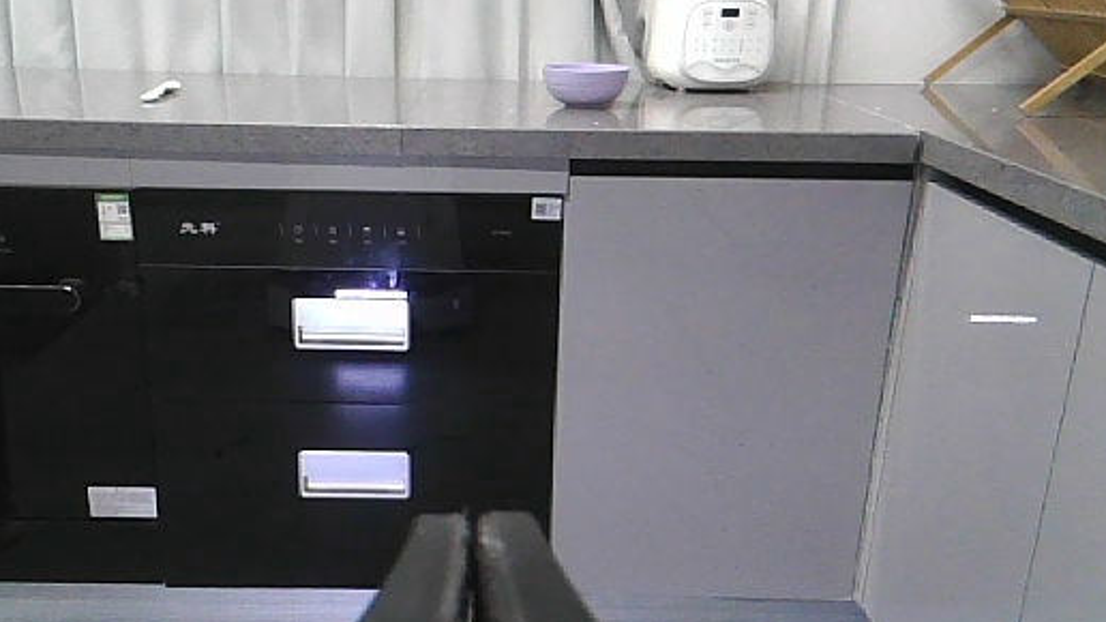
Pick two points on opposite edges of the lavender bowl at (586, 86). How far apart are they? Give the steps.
Real size ≈ 11.4 cm
Edge pixels: (547, 86), (624, 86)
Size in pixels = 624 - 547 = 77 px
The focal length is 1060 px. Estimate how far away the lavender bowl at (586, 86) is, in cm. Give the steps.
Depth = focal length × real size / size in pixels = 1060 × 11.4 / 77 = 156.9 cm
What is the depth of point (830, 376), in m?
1.531
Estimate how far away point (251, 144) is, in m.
1.405
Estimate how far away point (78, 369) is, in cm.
152.4
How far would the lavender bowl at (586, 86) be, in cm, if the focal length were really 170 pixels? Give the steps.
Depth = focal length × real size / size in pixels = 170 × 11.4 / 77 = 25.2 cm
